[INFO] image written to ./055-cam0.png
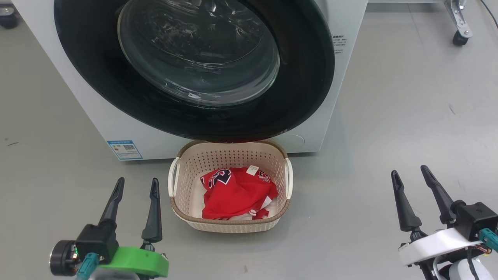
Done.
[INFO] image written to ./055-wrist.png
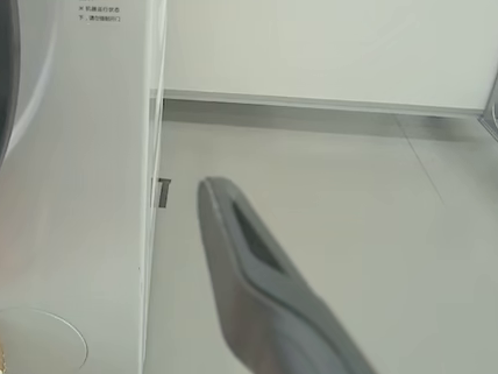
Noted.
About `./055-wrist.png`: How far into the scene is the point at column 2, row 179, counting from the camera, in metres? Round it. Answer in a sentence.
It's 0.40m away.
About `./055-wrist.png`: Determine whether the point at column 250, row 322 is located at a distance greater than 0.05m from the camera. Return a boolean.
True
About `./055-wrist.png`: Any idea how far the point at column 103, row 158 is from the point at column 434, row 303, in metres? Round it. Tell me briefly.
Somewhere around 0.52m.
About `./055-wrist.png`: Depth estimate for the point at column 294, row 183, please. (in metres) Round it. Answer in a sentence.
I'd say 0.98m.
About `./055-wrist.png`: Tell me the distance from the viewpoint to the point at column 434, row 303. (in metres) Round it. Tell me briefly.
About 0.78m from the camera.
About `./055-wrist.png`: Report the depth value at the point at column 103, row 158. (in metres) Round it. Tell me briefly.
Around 0.41m.
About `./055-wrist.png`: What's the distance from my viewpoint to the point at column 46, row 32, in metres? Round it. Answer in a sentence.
It's 0.36m away.
